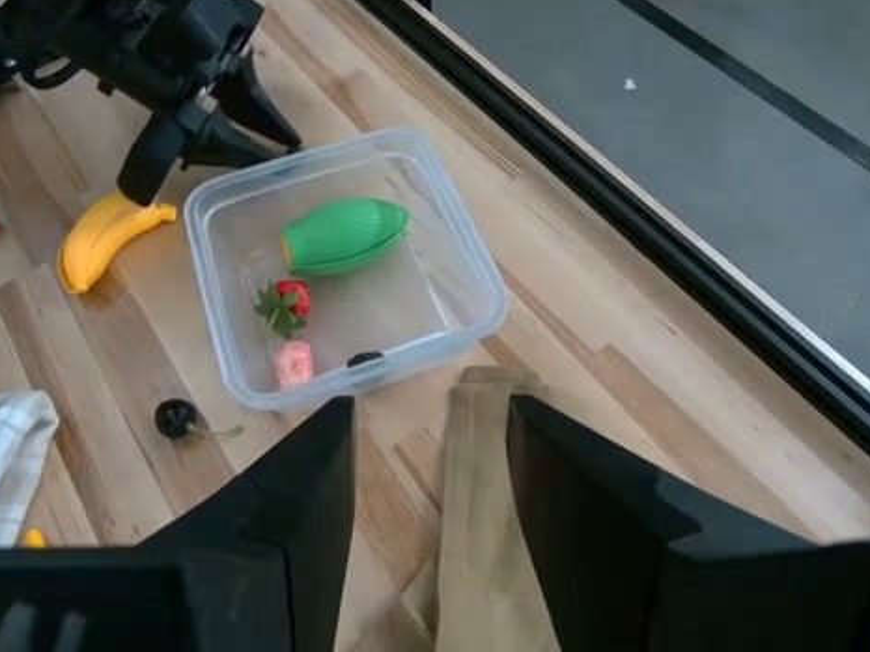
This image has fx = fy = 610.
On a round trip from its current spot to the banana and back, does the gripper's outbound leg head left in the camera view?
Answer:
Yes
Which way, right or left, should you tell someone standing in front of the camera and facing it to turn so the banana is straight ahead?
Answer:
Right
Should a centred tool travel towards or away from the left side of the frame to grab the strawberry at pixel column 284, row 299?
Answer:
Towards
